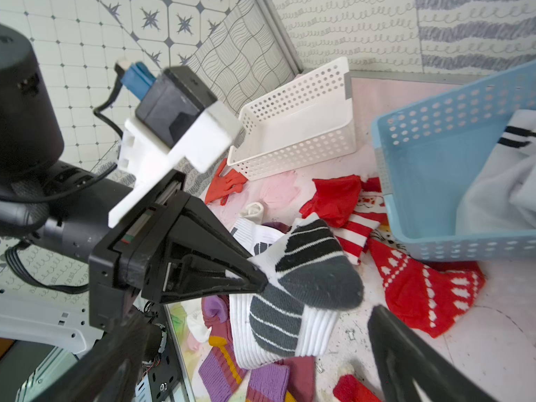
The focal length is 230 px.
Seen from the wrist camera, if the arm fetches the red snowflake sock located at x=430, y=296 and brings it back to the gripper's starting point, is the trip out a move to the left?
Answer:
No
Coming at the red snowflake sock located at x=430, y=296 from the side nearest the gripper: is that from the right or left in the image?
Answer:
Left
